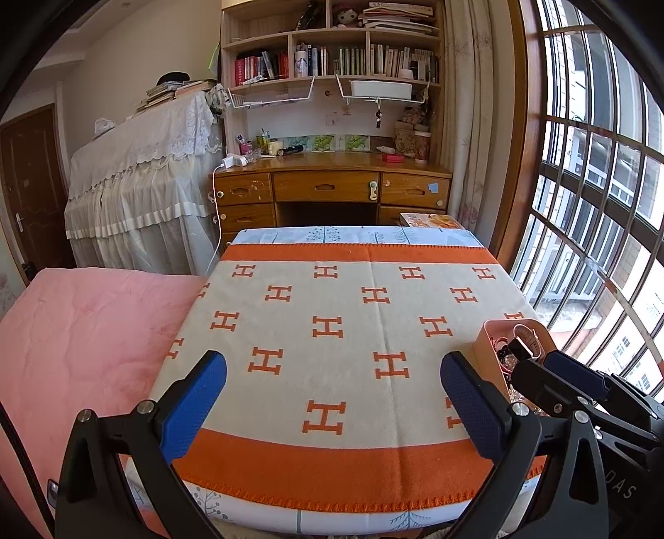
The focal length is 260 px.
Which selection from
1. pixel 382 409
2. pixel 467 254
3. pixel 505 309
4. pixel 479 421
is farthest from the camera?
pixel 467 254

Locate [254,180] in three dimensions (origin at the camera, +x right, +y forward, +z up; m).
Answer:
(-0.365, 1.113, 0.481)

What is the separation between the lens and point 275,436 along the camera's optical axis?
0.819 ft

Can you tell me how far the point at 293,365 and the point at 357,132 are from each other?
151.0cm

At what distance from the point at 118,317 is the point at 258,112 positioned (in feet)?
4.71

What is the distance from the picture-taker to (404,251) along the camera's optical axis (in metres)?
0.57

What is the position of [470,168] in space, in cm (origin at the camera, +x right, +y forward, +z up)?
(63.3, 94.8, 51.3)

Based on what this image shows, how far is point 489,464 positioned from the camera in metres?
0.19

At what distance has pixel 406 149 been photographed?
1.29m

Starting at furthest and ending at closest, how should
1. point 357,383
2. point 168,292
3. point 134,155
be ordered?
point 134,155 → point 168,292 → point 357,383

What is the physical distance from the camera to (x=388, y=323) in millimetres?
393

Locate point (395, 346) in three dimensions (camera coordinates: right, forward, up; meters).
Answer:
(0.094, 0.353, -0.095)

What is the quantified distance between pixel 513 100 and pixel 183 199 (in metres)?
1.56

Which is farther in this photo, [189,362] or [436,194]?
[436,194]

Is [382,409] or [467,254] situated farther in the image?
[467,254]

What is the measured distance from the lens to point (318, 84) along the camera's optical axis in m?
1.11

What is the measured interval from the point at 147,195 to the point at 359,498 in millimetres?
1524

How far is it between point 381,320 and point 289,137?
1.48 m

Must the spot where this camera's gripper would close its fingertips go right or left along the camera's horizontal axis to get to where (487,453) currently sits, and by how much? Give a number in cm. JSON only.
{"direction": "right", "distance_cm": 5.3}

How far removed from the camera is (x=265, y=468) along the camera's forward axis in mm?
217

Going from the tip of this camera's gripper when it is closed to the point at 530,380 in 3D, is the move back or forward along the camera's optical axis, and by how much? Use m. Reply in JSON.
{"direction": "back", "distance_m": 0.033}

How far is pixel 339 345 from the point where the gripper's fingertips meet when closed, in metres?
0.24

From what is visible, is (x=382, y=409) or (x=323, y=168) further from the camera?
(x=323, y=168)

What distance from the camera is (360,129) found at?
138.7cm

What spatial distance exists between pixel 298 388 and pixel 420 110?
1.54m

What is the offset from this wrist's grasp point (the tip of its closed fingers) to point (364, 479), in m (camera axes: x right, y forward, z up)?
(0.036, 0.075, -0.173)

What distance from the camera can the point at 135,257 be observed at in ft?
4.13
